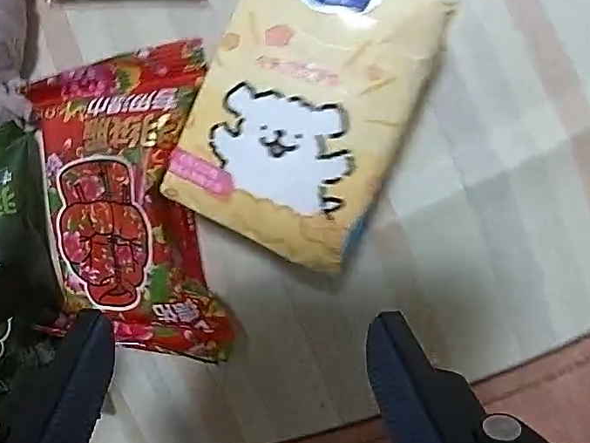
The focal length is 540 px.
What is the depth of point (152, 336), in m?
0.18
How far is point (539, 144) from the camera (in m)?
0.17
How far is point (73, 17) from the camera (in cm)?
21.3
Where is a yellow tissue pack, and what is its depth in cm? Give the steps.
Pixel: (331, 41)
Edges: (212, 60), (400, 140)
Apparent size = √((400 − 212)² + (140 − 60)²) = 204 px
Physical size ≈ 5.9 cm
Depth = focal length × physical size / apparent size = 540 × 5.9 / 204 = 15.6 cm
